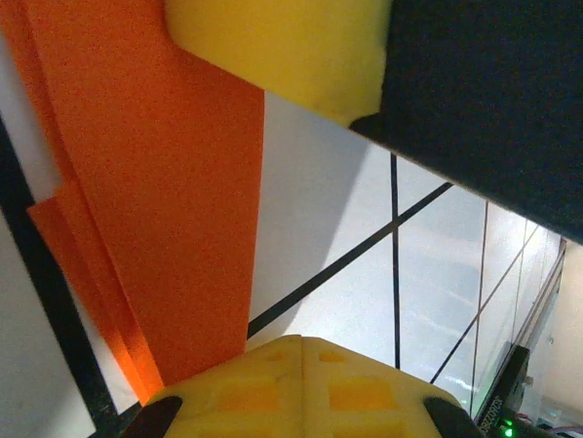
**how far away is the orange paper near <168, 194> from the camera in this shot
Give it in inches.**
2.6 in, roughly.

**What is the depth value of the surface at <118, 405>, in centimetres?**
Roughly 6.8 cm from the viewpoint.

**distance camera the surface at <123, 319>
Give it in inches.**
Maybe 2.6 in.

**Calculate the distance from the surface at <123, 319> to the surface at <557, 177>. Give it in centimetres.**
Around 6.6 cm.

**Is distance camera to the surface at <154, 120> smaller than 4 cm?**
nope

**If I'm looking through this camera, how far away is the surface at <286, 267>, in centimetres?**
I'd estimate 9.5 cm.

